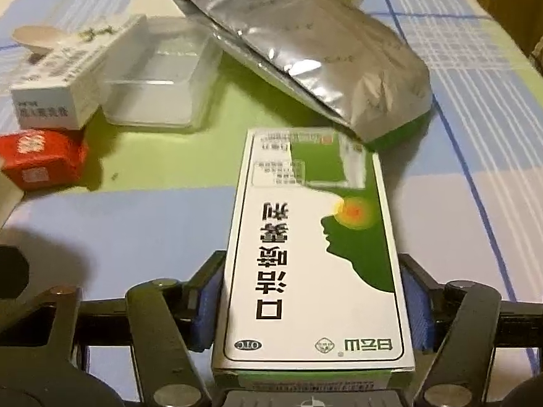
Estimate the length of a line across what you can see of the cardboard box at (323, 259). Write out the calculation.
True span ≈ 5.0 cm
Edges: (227, 259), (397, 259)
Span in pixels = 397 − 227 = 170 px
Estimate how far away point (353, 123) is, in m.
0.20
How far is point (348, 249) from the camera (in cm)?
13.6
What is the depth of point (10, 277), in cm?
12.5
